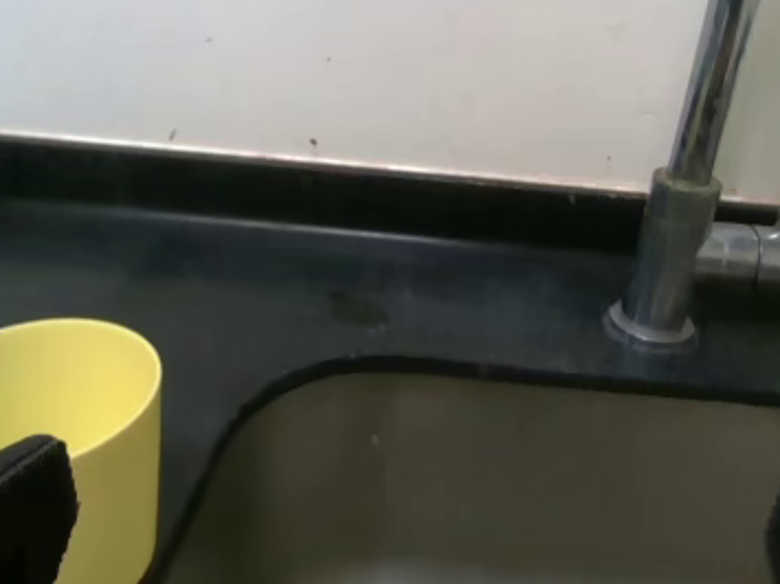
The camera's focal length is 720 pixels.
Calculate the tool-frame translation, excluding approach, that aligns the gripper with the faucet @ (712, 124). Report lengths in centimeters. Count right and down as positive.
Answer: (14.5, 4.7)
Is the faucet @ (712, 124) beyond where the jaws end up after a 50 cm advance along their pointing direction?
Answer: no
